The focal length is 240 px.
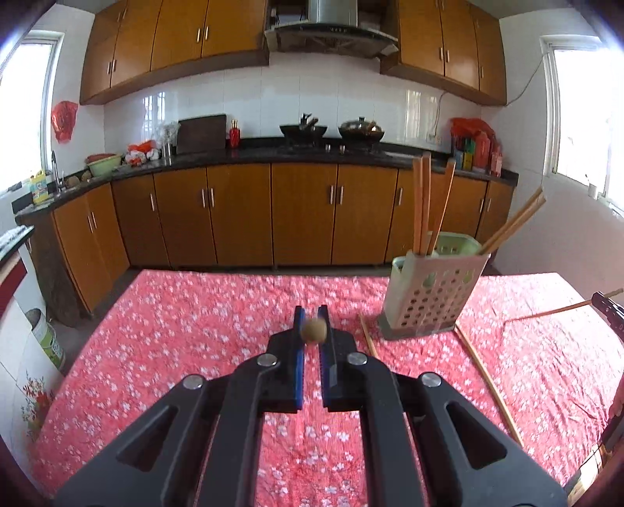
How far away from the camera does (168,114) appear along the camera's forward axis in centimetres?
147.7

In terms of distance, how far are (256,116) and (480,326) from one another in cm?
187.4

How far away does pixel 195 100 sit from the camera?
1.464 m

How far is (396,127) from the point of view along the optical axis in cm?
169.7

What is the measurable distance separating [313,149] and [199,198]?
76.1 centimetres

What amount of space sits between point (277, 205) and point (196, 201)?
0.497 metres

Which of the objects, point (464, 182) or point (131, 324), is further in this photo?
point (464, 182)

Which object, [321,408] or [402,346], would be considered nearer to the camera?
[321,408]

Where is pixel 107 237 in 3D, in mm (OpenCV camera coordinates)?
(-1366, -113, 1171)

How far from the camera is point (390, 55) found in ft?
4.009

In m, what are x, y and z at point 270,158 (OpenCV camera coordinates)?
(-0.225, -0.532, 1.243)

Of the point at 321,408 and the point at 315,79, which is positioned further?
the point at 315,79

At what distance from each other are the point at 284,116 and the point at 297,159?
0.652 m

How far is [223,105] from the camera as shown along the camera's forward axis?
1519 mm

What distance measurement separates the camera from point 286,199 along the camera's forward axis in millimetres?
1368

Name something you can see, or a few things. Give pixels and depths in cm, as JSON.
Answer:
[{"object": "wooden chopstick", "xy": [313, 330], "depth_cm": 9.0}, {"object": "red floral tablecloth", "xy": [176, 332], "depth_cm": 30.6}]

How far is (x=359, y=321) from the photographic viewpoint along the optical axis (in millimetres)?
355

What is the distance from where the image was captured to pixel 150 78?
3.667ft
